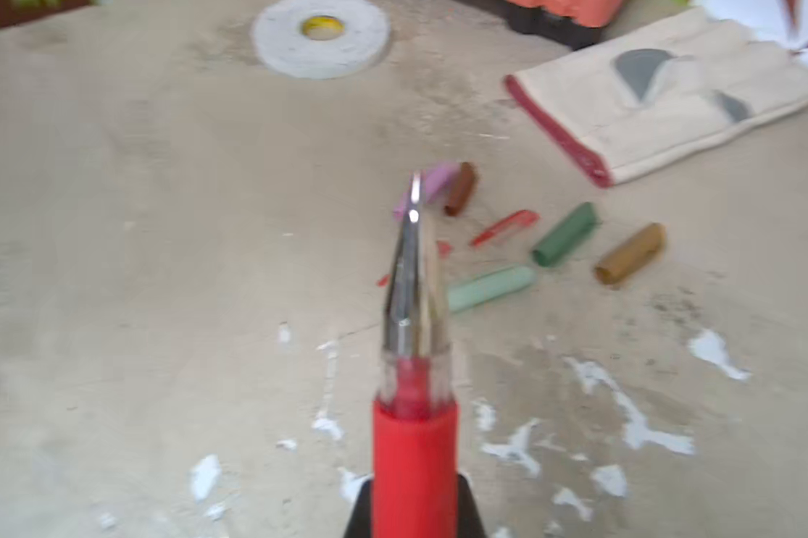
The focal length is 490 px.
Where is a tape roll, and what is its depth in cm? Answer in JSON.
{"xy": [342, 20], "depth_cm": 44.9}
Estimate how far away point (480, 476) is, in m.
0.229
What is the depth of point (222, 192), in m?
0.331
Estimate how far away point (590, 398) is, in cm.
25.3
